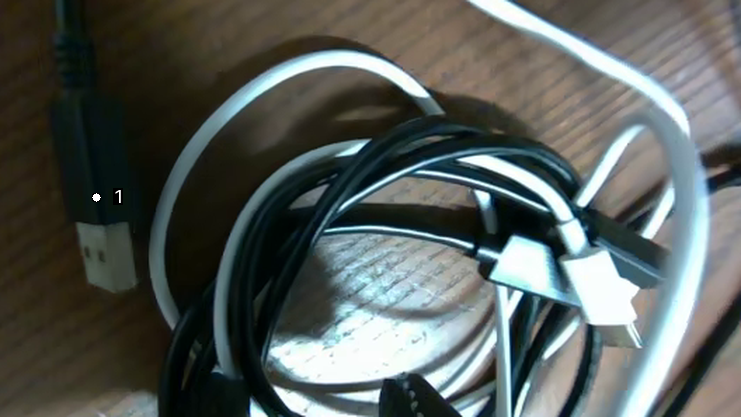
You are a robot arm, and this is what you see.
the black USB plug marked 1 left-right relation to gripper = Left
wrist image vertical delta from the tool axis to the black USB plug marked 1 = 4.6 cm up
